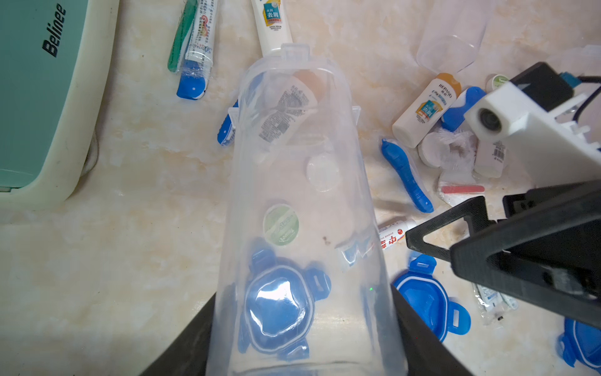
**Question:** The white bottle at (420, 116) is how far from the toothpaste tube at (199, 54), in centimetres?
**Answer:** The distance is about 28cm.

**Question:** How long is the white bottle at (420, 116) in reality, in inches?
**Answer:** Around 5in long.

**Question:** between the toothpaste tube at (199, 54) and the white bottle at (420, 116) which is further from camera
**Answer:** The white bottle is further.

